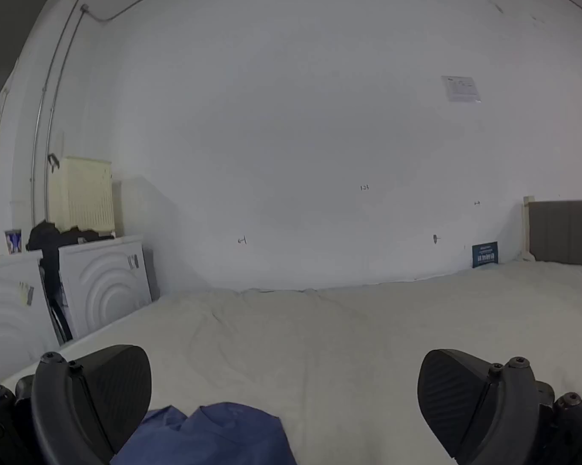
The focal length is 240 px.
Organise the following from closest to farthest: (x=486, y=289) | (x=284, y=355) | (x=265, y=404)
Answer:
(x=265, y=404) < (x=284, y=355) < (x=486, y=289)

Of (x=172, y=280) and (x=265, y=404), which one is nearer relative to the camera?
(x=265, y=404)

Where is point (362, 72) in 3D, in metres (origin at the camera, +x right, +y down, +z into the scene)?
(0.381, -0.847, 1.073)

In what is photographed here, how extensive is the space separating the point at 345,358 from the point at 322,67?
1.327 metres

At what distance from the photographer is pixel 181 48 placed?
1238 millimetres

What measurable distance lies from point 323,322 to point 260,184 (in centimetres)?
76.2

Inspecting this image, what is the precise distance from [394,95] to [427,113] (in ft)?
0.635

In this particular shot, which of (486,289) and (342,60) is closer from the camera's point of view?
(486,289)

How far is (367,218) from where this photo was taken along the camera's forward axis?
1134 mm

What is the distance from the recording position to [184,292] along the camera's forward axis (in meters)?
1.175

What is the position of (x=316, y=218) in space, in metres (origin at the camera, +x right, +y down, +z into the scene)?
(0.127, -0.068, 1.176)

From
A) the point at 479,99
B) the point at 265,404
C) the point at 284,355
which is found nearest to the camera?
the point at 265,404

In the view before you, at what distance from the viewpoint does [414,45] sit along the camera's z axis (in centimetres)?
99.6

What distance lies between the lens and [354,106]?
110.1 cm

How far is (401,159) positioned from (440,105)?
1.324 ft

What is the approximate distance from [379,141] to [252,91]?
0.736 metres

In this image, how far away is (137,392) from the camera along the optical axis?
0.209 ft

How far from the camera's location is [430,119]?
1034 millimetres

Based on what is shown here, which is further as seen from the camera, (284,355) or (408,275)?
(408,275)

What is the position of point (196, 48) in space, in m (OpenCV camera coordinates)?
(-0.617, -1.213, 1.217)

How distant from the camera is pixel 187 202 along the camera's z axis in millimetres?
1301

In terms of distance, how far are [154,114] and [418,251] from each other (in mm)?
1768

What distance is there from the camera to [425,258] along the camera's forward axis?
3.586 ft
